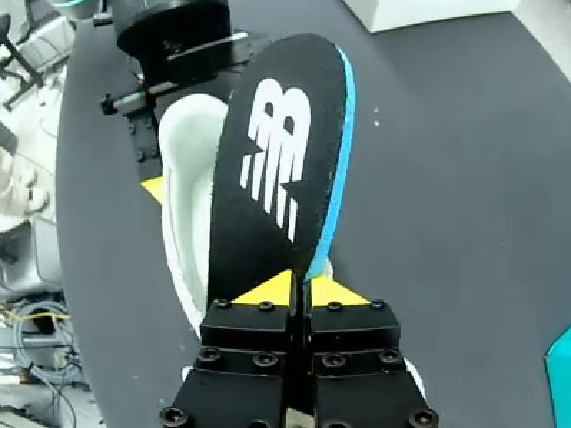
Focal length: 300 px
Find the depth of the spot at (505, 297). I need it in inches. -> Maybe 8.5 in.
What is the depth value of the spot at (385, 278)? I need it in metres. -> 0.232 m from the camera.
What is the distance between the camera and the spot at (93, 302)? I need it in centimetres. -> Close to 23.7 cm.
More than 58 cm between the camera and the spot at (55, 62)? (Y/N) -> Y
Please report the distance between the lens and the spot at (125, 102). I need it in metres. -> It's 0.187 m away.
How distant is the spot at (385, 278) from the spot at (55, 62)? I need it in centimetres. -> Roughly 198.8 cm in a straight line.
